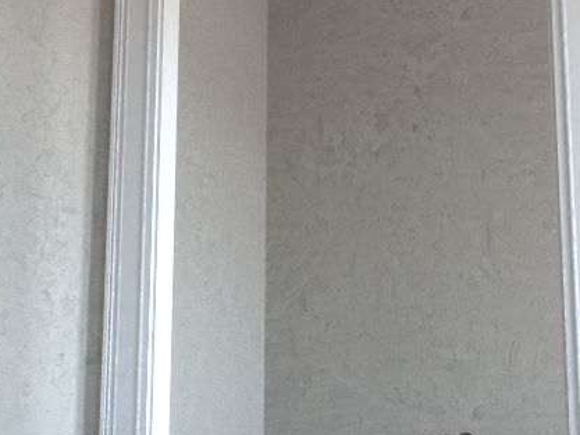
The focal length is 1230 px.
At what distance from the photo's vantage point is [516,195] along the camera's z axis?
6856 mm

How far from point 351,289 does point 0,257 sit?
313 cm

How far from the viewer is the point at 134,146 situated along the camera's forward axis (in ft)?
16.2

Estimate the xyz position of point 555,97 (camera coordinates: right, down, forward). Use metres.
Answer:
(0.96, -0.43, 4.49)

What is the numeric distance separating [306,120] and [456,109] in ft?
2.89

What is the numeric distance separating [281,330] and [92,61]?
102 inches

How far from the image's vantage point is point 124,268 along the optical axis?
191 inches

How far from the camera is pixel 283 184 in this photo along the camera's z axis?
23.8 feet

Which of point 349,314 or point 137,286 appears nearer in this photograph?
point 137,286

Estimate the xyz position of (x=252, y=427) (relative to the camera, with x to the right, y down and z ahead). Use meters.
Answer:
(-0.21, 1.15, 6.88)

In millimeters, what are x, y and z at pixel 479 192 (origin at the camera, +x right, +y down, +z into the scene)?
(1047, -143, 6916)

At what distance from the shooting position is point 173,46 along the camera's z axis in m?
5.09

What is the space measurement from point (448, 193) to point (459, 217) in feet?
0.49

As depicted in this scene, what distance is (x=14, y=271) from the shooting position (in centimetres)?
432

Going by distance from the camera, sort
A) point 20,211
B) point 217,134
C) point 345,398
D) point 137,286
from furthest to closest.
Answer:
point 345,398, point 217,134, point 137,286, point 20,211

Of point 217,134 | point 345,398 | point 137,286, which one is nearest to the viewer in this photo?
point 137,286

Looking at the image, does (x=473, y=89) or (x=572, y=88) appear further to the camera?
(x=473, y=89)

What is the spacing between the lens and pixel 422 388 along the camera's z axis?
22.5 ft

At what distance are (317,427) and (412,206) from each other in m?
1.34

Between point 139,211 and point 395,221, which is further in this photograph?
point 395,221

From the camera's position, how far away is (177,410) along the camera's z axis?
19.0 ft

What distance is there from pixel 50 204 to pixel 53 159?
177mm

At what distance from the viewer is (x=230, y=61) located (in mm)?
6711
